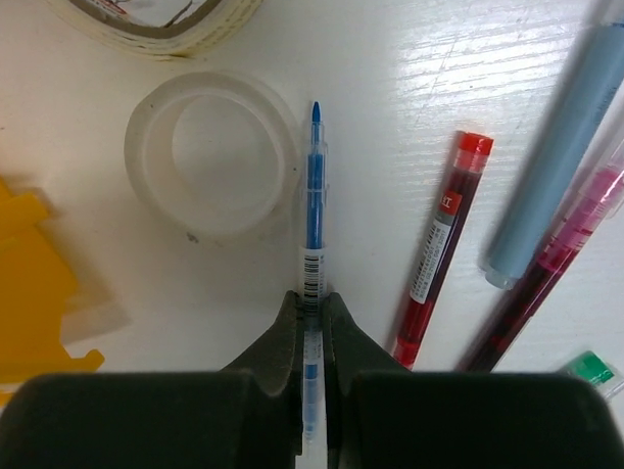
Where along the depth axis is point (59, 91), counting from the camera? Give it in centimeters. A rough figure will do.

The distance between the lens and point (59, 91) is 13 centimeters.

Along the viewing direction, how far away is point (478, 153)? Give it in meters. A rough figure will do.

In this image, the depth of point (478, 153) is roughly 0.12 meters.

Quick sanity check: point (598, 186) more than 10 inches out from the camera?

no

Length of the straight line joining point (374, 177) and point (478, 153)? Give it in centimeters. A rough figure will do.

The vector from point (374, 177) to point (478, 153) has a length of 3 centimeters.

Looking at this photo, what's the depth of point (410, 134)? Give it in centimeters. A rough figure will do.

Point (410, 134) appears at a camera distance of 12 centimeters.

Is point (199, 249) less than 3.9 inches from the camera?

no

